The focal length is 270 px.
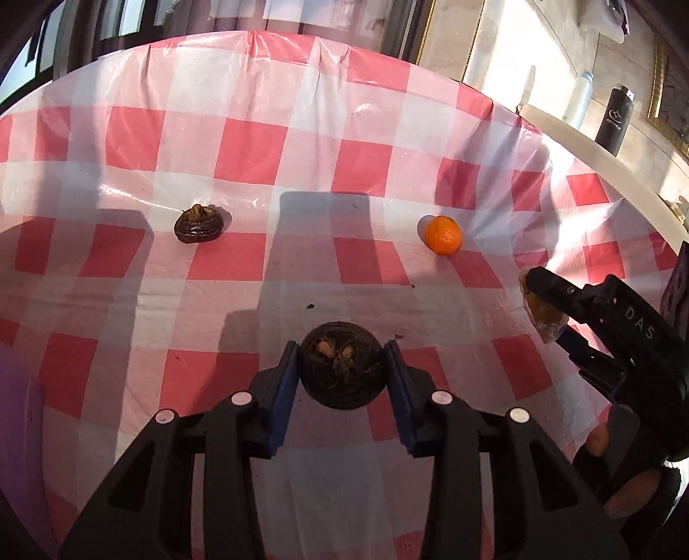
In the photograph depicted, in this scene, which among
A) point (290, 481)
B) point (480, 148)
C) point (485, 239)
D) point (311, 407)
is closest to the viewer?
point (290, 481)

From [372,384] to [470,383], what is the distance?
96mm

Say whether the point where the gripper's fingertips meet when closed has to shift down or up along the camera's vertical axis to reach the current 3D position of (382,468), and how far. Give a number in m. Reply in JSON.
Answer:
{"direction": "down", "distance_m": 0.058}

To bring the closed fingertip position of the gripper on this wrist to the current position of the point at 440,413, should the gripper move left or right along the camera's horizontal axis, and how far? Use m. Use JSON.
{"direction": "right", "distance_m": 0.029}

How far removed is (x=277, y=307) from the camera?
0.554ft

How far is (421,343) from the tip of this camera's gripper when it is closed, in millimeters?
67

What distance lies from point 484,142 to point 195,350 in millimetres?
326

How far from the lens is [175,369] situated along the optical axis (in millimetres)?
122

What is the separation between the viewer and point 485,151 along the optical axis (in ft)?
0.788

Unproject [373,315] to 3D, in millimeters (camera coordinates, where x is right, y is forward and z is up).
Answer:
(21, 179, -22)

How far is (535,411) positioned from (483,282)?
0.134 metres

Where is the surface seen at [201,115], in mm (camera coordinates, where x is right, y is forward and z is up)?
(-113, 158, 134)

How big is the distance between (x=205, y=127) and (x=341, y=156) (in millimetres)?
123

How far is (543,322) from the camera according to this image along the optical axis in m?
0.143

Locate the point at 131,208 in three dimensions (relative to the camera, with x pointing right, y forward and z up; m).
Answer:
(-0.189, 0.174, 0.068)

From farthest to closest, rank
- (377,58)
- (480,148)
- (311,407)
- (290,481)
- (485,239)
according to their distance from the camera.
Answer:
(485,239) > (480,148) > (377,58) > (311,407) > (290,481)

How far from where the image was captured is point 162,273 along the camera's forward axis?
6.52 inches

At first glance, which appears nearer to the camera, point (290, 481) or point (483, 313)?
point (290, 481)

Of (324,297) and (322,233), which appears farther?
(322,233)

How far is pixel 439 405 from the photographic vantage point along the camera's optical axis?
70mm

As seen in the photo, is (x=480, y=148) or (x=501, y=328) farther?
(x=480, y=148)

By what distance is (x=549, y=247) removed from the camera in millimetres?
268

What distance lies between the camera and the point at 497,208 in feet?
0.893

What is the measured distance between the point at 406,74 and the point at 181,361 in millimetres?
281

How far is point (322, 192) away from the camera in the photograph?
24.2cm

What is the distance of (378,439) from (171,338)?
0.132m

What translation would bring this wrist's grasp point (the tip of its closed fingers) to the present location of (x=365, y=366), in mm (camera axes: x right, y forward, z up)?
(9, -31, 3)
